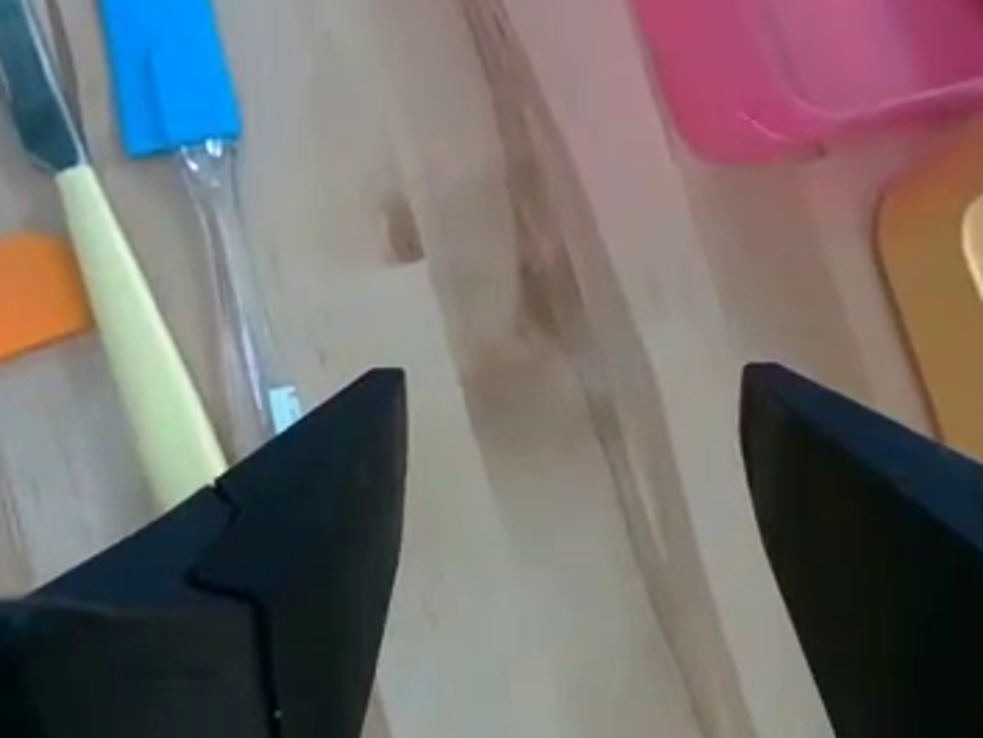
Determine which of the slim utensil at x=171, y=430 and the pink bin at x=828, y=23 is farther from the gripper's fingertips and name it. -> The pink bin.
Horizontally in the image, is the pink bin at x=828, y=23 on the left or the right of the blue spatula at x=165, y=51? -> Right.
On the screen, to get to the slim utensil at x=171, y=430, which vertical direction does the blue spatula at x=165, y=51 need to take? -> Down.
